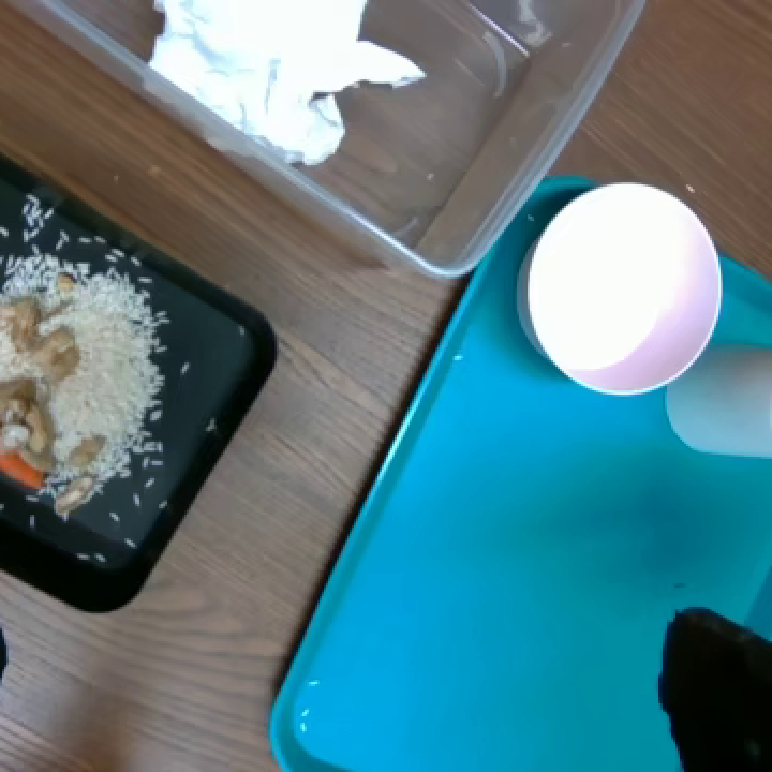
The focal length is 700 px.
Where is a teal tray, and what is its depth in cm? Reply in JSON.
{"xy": [554, 526], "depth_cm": 45.3}
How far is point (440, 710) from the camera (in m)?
0.450
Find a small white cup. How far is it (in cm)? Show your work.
Position in the image: (764, 404)
Endpoints: (759, 455), (770, 351)
Span in pixels = sqrt((770 - 759)^2 + (455 - 351)^2) = 105 px
True span ≈ 6.1 cm
Distance = focal length * true span / span in pixels = 700 * 6.1 / 105 = 40.7 cm
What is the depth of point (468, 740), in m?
0.456
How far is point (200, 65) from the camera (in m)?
0.358
